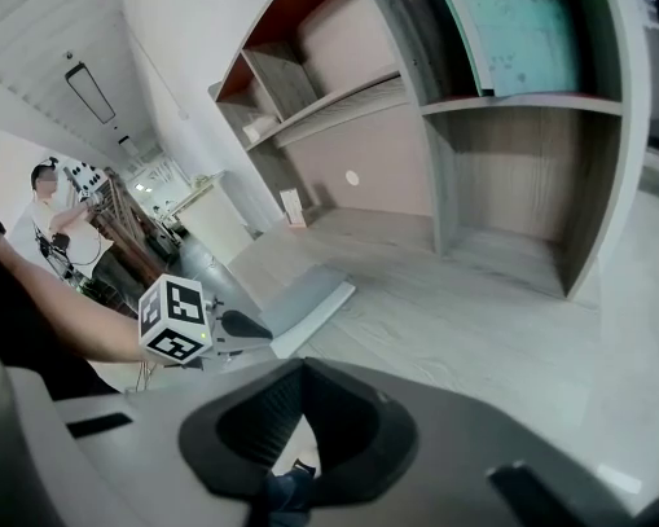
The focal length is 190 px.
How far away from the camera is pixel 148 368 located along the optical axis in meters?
1.105

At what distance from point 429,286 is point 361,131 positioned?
1.292 ft

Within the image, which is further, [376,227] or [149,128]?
[149,128]

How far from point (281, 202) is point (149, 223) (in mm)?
3509

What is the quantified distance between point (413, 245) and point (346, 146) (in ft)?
1.068

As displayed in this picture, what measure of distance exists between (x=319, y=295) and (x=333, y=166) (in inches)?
16.55

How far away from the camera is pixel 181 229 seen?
3.365 metres

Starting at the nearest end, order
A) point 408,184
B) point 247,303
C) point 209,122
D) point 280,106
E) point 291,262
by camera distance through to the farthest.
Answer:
1. point 280,106
2. point 408,184
3. point 247,303
4. point 291,262
5. point 209,122

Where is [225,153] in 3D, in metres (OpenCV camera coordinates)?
(-0.680, -0.748, 1.097)

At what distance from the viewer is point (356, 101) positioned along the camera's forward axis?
0.365 meters

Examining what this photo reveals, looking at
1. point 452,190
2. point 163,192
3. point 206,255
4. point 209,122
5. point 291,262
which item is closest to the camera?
point 452,190

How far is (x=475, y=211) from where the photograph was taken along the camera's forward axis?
0.379m

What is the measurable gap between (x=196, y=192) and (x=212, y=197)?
12.9 cm

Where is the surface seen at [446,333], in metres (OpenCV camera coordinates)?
(0.182, 0.107, 0.276)

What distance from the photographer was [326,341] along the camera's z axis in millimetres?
348

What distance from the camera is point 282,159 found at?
720mm

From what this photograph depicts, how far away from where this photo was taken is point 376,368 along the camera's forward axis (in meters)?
0.281

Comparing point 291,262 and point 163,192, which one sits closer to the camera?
point 291,262

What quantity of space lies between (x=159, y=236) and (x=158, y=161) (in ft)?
6.016

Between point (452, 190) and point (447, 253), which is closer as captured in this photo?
point (452, 190)

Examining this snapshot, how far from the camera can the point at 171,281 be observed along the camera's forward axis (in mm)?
187

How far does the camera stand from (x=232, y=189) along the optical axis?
1.573m

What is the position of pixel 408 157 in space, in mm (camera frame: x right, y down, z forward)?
(187, -244, 411)
